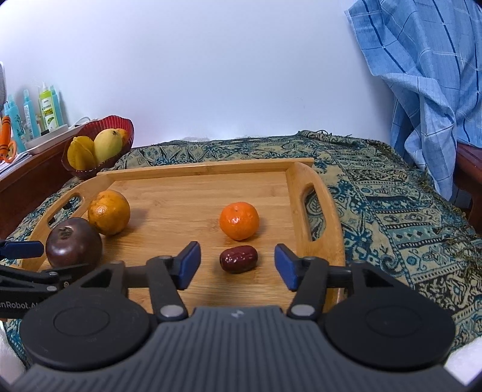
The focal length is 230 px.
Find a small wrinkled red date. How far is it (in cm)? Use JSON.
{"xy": [240, 259], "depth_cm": 17.1}
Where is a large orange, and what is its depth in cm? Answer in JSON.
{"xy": [240, 218], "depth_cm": 20.0}
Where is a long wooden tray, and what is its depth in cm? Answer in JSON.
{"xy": [176, 203], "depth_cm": 27.9}
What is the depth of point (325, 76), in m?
0.542
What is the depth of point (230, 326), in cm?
5.1
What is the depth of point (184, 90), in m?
0.608
